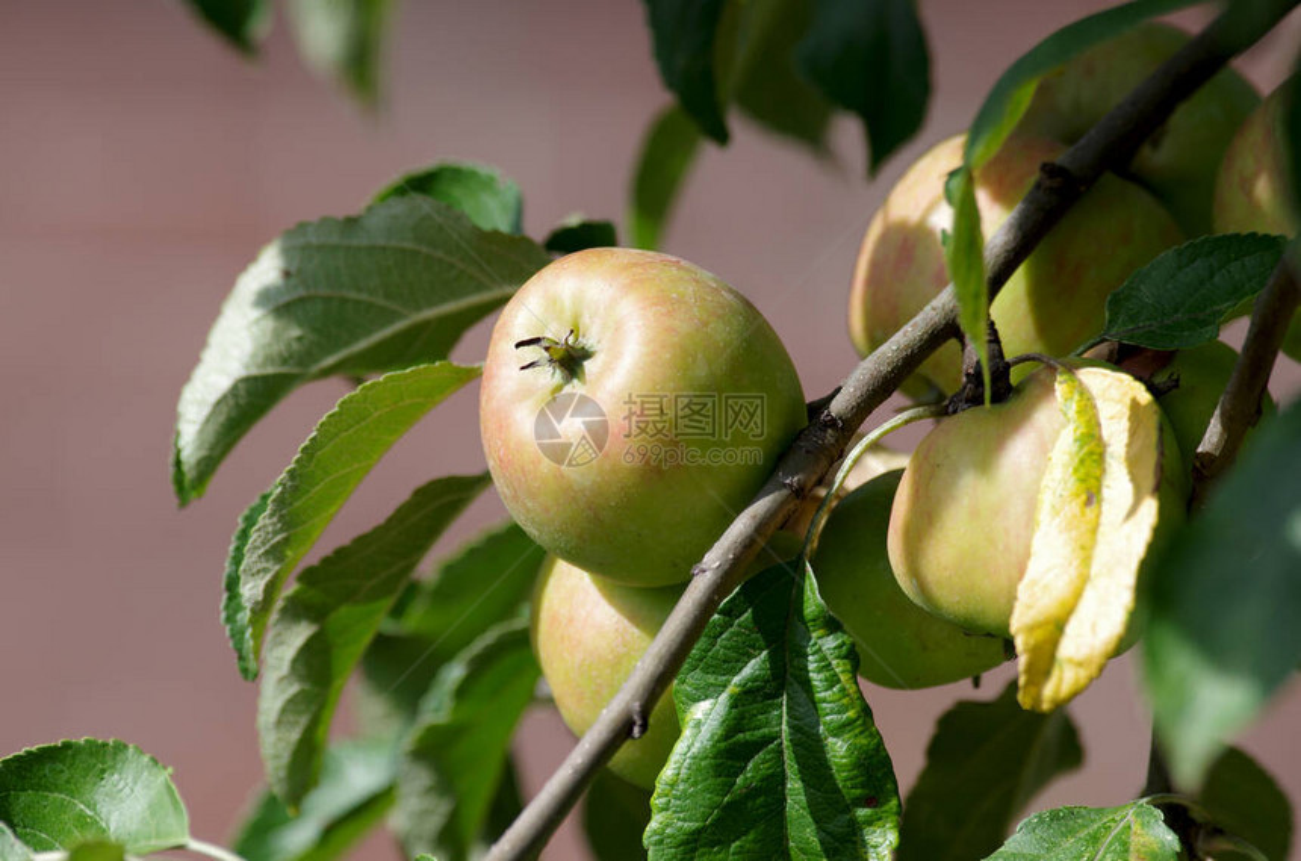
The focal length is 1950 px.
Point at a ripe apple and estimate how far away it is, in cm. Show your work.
Location: (634, 412)
Opposite edges: (628, 581), (637, 251)
Size in the image = √((637 - 628)² + (581 - 251)²) = 330 px
Real size ≈ 6.8 cm
Distance = focal length · real size / size in the image = 1950 · 6.8 / 330 = 40.2 cm
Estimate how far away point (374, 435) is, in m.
0.45
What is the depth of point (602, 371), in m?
0.40
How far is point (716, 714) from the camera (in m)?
0.39
